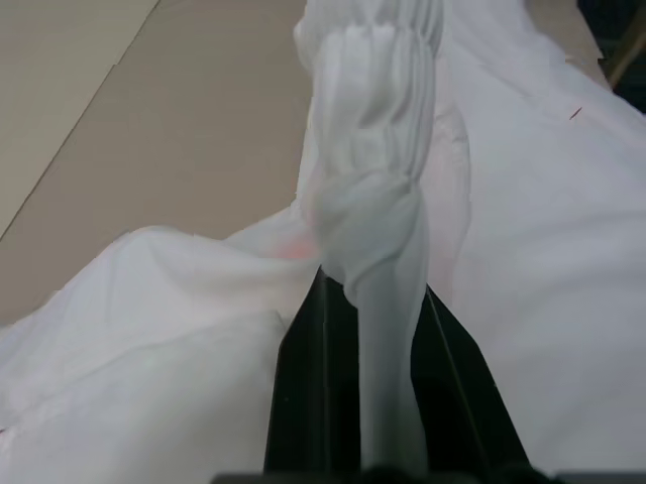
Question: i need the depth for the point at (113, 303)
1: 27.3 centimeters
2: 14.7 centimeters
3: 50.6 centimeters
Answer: 2

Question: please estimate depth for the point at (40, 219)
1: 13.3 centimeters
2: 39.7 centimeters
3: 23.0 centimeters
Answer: 3

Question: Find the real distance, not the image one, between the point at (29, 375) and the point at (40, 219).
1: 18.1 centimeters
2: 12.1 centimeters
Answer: 2

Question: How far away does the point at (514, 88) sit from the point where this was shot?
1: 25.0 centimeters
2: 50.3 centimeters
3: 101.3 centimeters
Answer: 1

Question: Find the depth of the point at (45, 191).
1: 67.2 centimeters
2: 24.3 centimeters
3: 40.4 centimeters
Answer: 2

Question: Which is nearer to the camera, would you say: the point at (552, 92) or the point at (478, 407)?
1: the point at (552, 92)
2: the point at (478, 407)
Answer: 2

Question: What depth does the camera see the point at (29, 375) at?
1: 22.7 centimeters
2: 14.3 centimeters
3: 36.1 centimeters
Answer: 2

